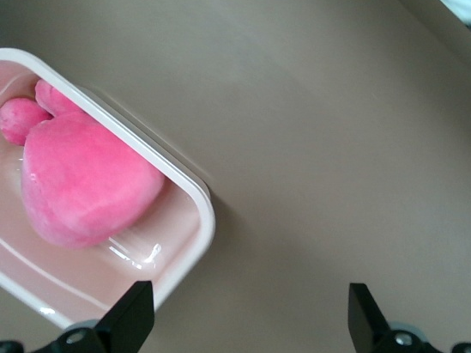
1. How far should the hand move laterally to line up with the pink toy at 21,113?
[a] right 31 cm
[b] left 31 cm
[b]
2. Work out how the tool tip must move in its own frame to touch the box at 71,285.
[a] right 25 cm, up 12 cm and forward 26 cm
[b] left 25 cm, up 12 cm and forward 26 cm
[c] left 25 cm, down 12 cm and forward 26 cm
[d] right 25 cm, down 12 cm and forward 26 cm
[c]
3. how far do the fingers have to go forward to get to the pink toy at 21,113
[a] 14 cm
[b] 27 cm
[b]
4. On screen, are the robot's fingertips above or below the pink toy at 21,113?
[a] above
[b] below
[b]
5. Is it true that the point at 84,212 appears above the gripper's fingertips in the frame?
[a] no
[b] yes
[b]
